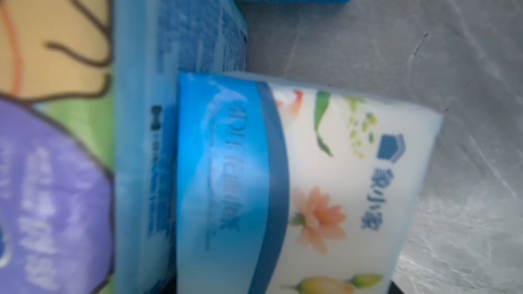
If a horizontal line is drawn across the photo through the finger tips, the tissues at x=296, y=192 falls above it.
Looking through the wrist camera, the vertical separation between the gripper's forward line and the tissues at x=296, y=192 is 2.3 inches up.
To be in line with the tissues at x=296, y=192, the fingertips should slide 0.1 inches to the right.
